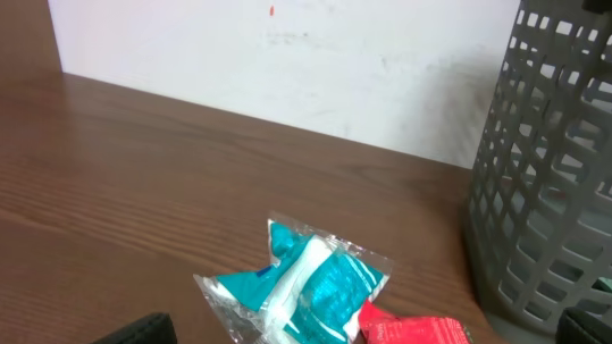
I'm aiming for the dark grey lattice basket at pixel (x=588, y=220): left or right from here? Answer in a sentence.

The side of the gripper that the dark grey lattice basket at pixel (x=588, y=220) is on is the right.

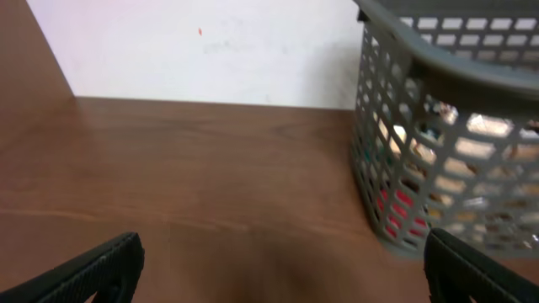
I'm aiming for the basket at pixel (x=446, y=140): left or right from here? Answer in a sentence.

The side of the gripper that the basket at pixel (x=446, y=140) is on is the right.

